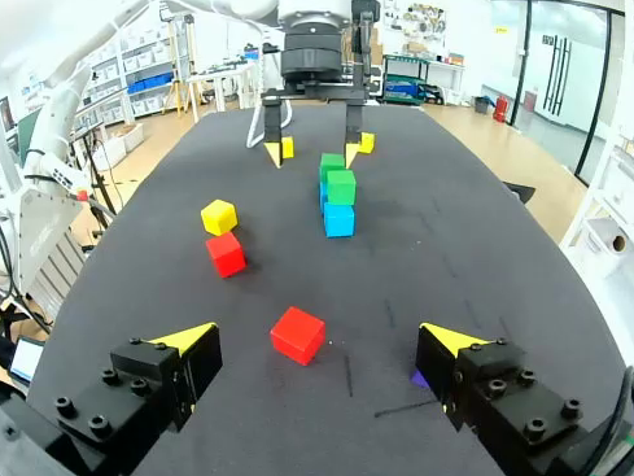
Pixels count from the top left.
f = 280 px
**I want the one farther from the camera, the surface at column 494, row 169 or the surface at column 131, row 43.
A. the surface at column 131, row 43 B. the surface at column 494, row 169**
A

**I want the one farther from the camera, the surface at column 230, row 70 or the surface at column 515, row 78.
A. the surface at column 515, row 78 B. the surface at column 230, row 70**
A

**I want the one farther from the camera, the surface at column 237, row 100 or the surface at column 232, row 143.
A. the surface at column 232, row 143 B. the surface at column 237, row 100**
B

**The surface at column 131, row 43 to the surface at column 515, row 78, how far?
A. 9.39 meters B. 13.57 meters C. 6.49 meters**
C

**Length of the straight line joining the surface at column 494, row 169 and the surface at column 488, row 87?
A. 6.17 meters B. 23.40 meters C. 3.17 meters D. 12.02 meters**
C

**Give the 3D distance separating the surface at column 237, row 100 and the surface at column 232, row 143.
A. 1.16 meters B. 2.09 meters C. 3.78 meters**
C

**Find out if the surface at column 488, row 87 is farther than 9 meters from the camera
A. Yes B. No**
B

